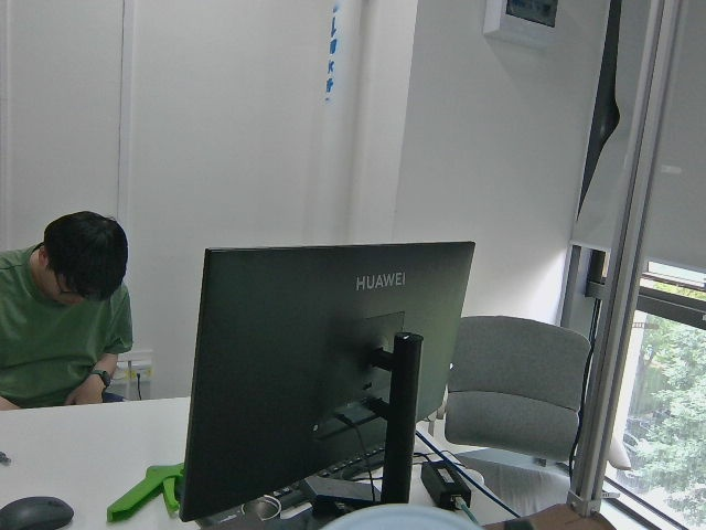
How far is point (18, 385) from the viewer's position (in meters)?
1.29

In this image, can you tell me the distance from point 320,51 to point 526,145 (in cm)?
104.3

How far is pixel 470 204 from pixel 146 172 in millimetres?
1366

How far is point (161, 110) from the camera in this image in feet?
7.06

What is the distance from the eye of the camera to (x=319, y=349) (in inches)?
25.33

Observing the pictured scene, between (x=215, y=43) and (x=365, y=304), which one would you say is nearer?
(x=365, y=304)

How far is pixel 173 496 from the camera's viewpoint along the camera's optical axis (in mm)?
800

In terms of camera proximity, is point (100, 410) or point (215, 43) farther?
point (215, 43)

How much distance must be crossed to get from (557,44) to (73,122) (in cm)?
198.1

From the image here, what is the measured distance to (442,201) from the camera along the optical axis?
1.99m

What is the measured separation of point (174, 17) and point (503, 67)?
135.5 cm

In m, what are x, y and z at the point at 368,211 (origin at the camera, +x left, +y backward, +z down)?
(-0.060, -2.105, -0.214)

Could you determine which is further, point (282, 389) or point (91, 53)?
point (91, 53)

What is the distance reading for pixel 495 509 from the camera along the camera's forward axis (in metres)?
0.88

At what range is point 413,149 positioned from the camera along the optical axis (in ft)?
6.22

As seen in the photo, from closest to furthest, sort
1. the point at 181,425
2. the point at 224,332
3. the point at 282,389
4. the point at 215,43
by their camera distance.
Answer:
1. the point at 224,332
2. the point at 282,389
3. the point at 181,425
4. the point at 215,43

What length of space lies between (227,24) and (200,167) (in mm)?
621

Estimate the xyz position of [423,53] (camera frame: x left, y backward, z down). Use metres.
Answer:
(-0.248, -1.841, -0.757)

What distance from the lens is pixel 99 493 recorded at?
2.674 ft

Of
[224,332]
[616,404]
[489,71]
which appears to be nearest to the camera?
[224,332]

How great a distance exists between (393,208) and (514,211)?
22.66 inches

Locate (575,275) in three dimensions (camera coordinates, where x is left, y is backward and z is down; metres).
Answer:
(-1.001, -2.313, 0.055)

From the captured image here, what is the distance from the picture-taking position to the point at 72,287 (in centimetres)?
121.1
